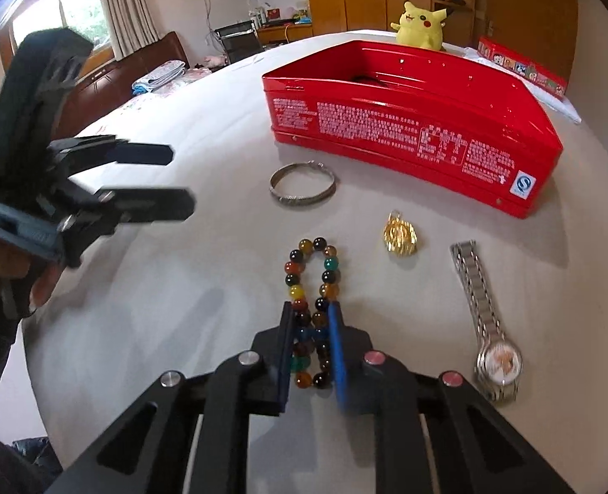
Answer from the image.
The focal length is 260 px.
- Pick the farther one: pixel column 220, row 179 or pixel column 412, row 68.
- Pixel column 412, row 68
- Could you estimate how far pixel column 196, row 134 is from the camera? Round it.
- 27 centimetres
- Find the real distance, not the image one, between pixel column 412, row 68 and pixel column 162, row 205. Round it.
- 36 centimetres
